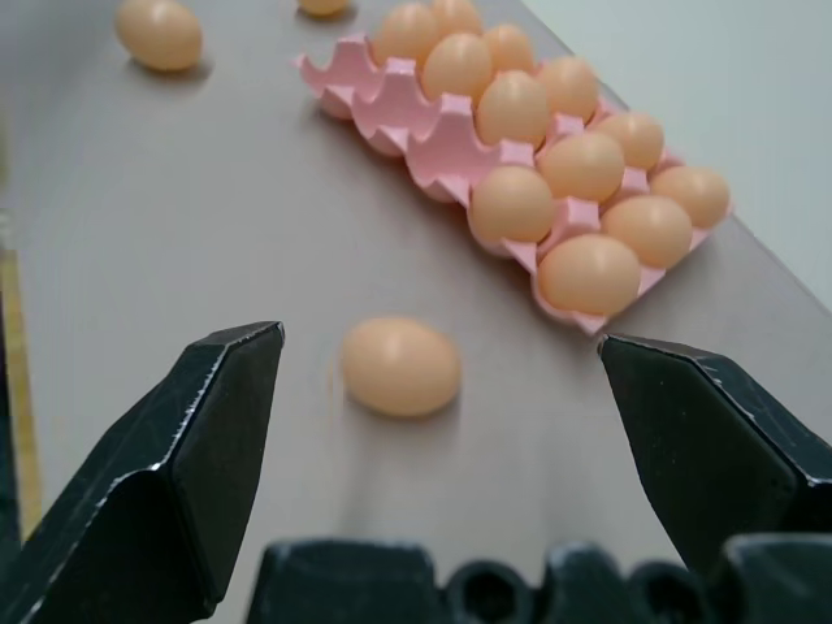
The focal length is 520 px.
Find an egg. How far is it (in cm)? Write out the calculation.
Position in the image: (399, 364)
Endpoints: (341, 367), (460, 367)
Apparent size = 460 - 341 = 119 px
Actual size: about 4.6 cm
Depth = focal length * actual size / apparent size = 520 * 4.6 / 119 = 20.1 cm
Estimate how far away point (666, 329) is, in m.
0.256
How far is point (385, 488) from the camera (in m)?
0.192
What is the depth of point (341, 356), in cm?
22.0
